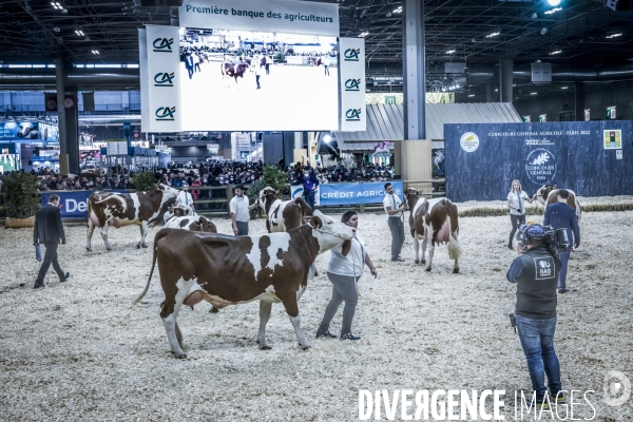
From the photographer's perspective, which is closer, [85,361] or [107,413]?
[107,413]

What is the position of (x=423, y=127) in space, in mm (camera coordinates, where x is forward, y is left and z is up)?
(23500, -4045, 3169)

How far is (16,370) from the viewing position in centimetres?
646

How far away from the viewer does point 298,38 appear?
21.3 metres

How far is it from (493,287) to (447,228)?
155 centimetres

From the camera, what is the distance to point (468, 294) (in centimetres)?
966

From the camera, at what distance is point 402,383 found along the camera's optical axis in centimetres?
585

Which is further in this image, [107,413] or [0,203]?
[0,203]

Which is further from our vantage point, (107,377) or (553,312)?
(107,377)

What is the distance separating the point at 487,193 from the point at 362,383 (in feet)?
62.1

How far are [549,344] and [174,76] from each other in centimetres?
1688

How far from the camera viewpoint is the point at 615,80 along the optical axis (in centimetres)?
4231

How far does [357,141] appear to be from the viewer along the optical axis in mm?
34000

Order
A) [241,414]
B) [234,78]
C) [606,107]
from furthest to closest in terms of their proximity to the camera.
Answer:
[606,107] > [234,78] > [241,414]

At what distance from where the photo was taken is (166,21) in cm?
2612

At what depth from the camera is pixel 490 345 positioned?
22.9 ft

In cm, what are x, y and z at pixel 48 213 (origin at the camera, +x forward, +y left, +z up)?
(1087, 469, -5)

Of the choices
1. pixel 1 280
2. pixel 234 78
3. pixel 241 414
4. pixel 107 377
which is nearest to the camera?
pixel 241 414

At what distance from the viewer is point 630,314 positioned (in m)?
8.17

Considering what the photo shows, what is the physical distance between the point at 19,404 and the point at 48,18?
85.0ft

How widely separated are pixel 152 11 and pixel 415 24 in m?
9.54

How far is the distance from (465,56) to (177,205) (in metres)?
30.9

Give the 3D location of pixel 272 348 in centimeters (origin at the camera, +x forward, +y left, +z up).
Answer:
(697, 49, -154)
